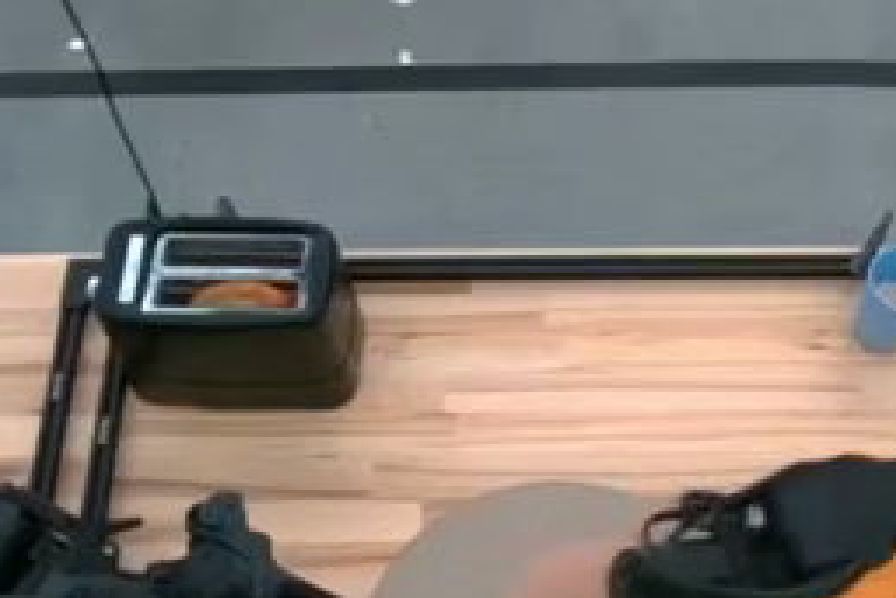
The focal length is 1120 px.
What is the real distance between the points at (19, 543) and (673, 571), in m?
0.386
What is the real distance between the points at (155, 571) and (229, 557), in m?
0.061
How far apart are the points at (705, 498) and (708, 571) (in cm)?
16.5
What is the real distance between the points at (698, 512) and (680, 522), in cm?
1.6
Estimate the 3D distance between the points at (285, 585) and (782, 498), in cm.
34.0
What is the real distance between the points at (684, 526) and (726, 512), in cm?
13.4
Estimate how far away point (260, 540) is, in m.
0.697
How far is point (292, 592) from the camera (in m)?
0.774
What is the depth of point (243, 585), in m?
0.669
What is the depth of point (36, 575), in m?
0.637
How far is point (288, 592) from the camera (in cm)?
77.3
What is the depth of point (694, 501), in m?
0.841
